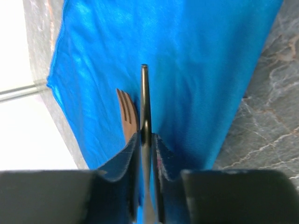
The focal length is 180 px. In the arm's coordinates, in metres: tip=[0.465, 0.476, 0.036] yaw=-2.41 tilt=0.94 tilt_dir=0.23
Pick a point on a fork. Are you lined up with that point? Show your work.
Fork: at (125, 112)
Going straight down, the gripper lands at: (146, 137)
Gap right in the picture ~ -0.035 m
Gap up in the picture ~ 0.009 m
Picture right, in the arm's axes = (cos(yaw), sin(yaw)) = (cos(-2.41), sin(-2.41)) = (-0.744, -0.668)
Picture up, in the arm's axes = (-sin(yaw), cos(yaw)) = (0.668, -0.744)
Move = gap right * picture right + gap up * picture up = -0.035 * (-0.744, -0.668) + 0.009 * (0.668, -0.744) = (0.032, 0.017) m
Target = tip + move = (0.465, 0.476) + (0.032, 0.017) = (0.497, 0.493) m
Length of the move = sqrt(0.032**2 + 0.017**2) = 0.036 m
Lined up (within 0.02 m)? 0.036 >= 0.02, so no
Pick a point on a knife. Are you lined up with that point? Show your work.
Knife: at (144, 93)
Going straight down, the gripper lands at: (146, 137)
Gap right in the picture ~ 0.003 m
Gap up in the picture ~ 0.041 m
Picture right, in the arm's axes = (cos(yaw), sin(yaw)) = (cos(-2.41), sin(-2.41)) = (-0.744, -0.668)
Picture up, in the arm's axes = (-sin(yaw), cos(yaw)) = (0.668, -0.744)
Move = gap right * picture right + gap up * picture up = 0.003 * (-0.744, -0.668) + 0.041 * (0.668, -0.744) = (0.025, -0.033) m
Target = tip + move = (0.465, 0.476) + (0.025, -0.033) = (0.490, 0.443) m
Length of the move = sqrt(0.025**2 + (-0.033)**2) = 0.041 m
Lined up (within 0.02 m)? 0.041 >= 0.02, so no
